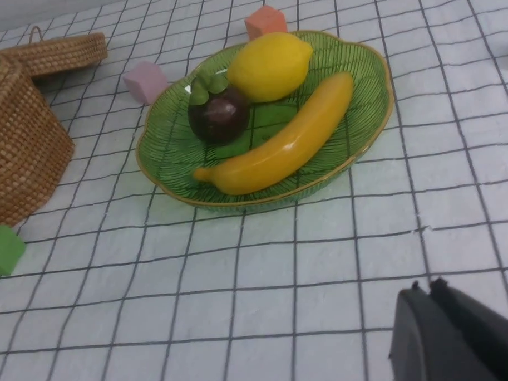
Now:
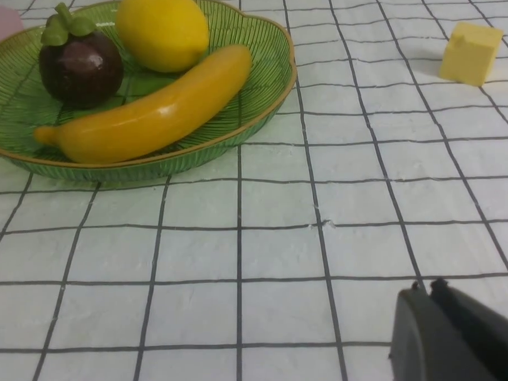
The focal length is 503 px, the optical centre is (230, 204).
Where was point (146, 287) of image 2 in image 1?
[291, 289]
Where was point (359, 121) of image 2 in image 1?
[452, 129]
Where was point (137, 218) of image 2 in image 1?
[278, 236]
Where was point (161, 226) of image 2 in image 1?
[296, 241]
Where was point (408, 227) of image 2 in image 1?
[494, 226]
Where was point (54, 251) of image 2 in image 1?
[224, 266]
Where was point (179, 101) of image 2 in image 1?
[297, 137]
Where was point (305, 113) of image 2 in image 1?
[403, 127]
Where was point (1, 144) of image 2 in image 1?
[171, 185]
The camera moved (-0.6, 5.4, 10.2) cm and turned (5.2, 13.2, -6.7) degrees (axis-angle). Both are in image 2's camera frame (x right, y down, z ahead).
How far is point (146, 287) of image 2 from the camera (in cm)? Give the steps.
Same point in image 1: (291, 289)
Lens distortion: small
With the camera's turn undone = (291, 289) rotated by (-5.2, -13.2, 6.7) degrees = (162, 337)
Disparity in y = 337 - 287 = 50 px
Pixels from centre = 337 - 204 = 133 px
Depth = (focal length * move down - pixels from centre * move ahead) / disparity = (503 * 5.4 - 133 * 10.2) / 50 = (2716.2 - 1356.6) / 50 = 1359.6 / 50 = 27.2 cm
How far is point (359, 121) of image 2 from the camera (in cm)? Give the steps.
Same point in image 1: (452, 129)
Lens distortion: small
With the camera's turn undone = (452, 129) rotated by (-5.2, -13.2, 6.7) degrees = (327, 197)
Disparity in y = 197 - 121 = 76 px
Pixels from centre = 197 - 204 = -7 px
Depth = (focal length * move down - pixels from centre * move ahead) / disparity = (503 * 5.4 - (-7) * 10.2) / 76 = (2716.2 - (-71.4)) / 76 = 2787.6 / 76 = 36.7 cm
